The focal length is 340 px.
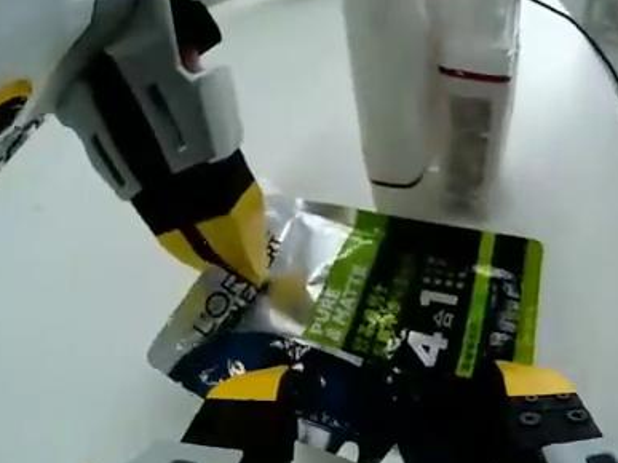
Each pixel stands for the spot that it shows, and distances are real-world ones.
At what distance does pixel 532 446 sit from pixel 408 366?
0.07 m

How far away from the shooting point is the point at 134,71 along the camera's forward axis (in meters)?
0.10

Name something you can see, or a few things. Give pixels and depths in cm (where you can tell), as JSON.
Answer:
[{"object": "white table", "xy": [59, 312]}, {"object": "green-and-black sachet", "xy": [435, 296], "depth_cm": 13.5}, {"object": "clear red-capped bottle", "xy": [475, 72]}, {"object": "tall white bottle", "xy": [379, 24], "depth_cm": 9.0}]

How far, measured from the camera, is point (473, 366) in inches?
4.45

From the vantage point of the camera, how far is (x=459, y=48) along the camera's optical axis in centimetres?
9.8

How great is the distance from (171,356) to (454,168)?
0.514 feet

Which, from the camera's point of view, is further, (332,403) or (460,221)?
(460,221)

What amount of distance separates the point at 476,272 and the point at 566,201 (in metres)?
0.08

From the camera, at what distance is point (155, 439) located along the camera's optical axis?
128mm

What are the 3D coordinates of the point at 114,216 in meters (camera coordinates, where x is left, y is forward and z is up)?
(0.167, 0.252, 0.012)

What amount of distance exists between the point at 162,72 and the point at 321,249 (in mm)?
110

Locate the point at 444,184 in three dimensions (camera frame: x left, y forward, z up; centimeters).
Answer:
(-6.1, 14.3, 2.2)

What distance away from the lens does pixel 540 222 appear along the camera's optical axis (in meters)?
0.15

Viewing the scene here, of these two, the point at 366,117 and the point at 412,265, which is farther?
the point at 412,265

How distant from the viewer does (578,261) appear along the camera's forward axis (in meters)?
0.13

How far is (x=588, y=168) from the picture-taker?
158mm

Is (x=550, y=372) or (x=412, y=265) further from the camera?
(x=412, y=265)

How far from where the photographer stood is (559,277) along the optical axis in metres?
0.12
